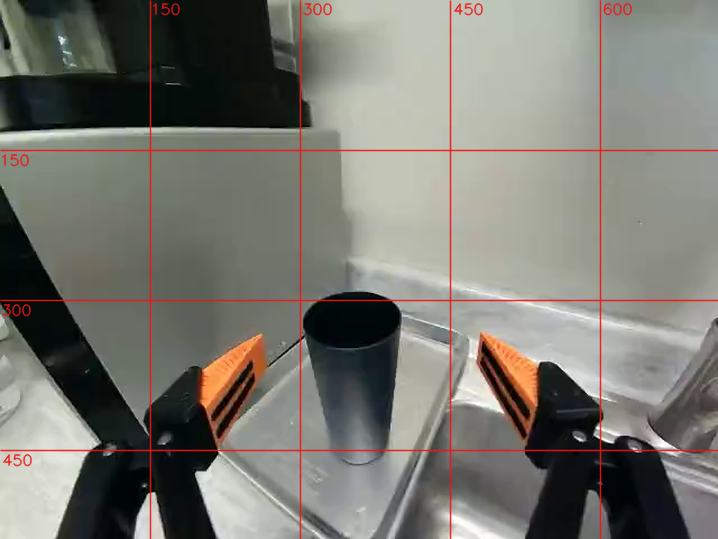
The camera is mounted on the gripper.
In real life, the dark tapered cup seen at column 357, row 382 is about eighteen centimetres long.
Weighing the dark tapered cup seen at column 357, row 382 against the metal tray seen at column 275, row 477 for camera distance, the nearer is the dark tapered cup.
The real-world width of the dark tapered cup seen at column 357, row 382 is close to seven centimetres.
